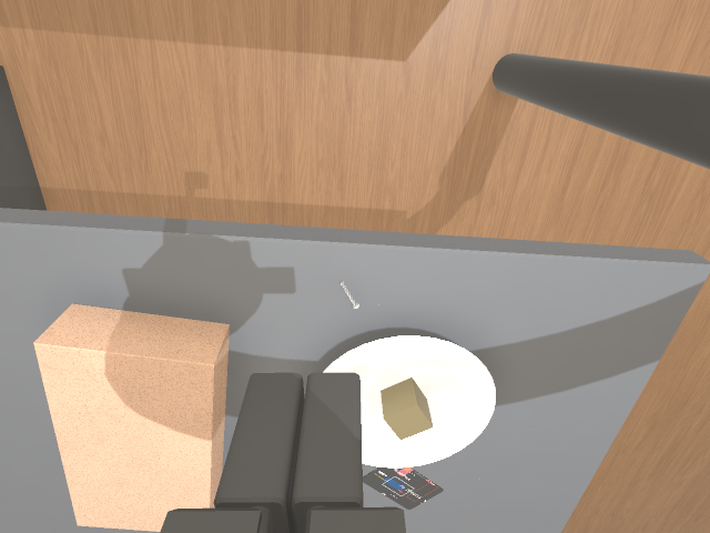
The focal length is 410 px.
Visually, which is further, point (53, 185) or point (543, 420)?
point (53, 185)

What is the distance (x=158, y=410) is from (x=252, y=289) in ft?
0.401

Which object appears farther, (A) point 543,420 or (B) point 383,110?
(B) point 383,110

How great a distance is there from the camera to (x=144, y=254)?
1.054ft

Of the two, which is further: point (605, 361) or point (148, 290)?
point (605, 361)

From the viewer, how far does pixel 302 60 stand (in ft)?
3.286

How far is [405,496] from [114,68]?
43.65 inches

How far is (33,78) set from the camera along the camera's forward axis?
3.300ft

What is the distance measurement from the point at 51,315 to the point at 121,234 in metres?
0.107

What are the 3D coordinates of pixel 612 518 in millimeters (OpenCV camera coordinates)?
(1245, 1213, 2002)

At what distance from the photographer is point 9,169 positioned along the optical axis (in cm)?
102.8

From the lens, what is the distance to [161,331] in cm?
33.2

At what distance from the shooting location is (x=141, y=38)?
0.970 metres

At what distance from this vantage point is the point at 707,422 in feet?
5.514

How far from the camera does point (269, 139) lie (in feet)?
3.577

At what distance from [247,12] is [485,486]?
3.405ft

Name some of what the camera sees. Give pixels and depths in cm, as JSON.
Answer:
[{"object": "plate", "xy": [443, 388], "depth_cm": 39.4}, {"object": "bolt", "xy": [350, 295], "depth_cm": 34.0}, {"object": "block", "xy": [406, 409], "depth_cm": 35.9}, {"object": "card", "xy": [402, 485], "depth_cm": 47.2}, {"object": "box", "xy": [135, 412], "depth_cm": 33.4}]

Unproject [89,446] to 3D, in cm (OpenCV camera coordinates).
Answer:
(-22.6, 15.3, 35.2)
